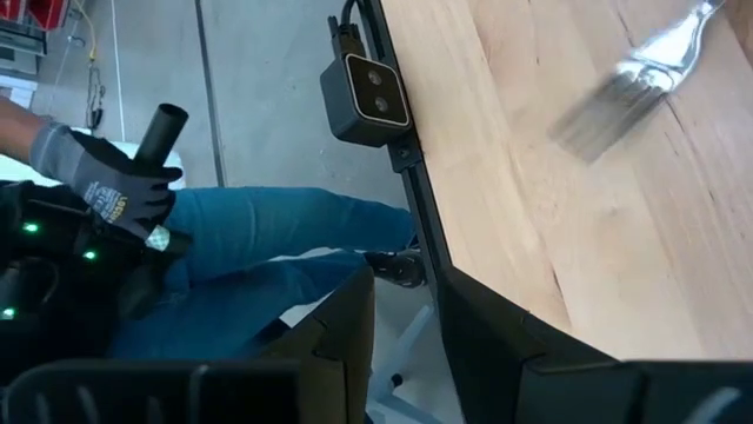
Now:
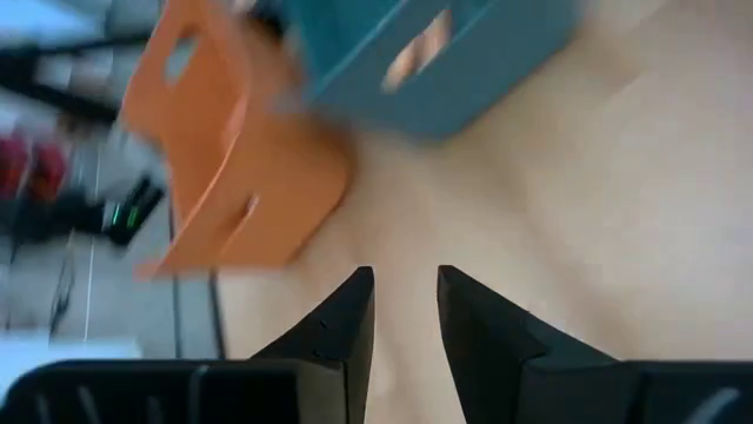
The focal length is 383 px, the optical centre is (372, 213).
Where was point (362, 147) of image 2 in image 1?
out of view
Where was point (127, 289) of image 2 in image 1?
[157, 99]
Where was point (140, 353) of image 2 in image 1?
[177, 162]
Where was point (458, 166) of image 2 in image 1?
out of view
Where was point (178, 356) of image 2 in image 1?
[216, 163]
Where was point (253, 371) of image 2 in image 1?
on the gripper
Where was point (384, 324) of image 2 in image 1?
out of view
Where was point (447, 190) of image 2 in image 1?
out of view
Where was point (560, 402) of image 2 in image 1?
on the gripper
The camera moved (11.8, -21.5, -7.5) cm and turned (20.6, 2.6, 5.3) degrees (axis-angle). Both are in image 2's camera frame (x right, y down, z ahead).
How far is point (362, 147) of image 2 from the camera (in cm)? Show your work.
Match in image 1: out of view, so can't triangulate
Estimated depth ≈ 32.6 cm
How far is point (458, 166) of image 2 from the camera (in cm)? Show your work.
Match in image 1: out of view, so can't triangulate
Estimated depth ≈ 26.1 cm
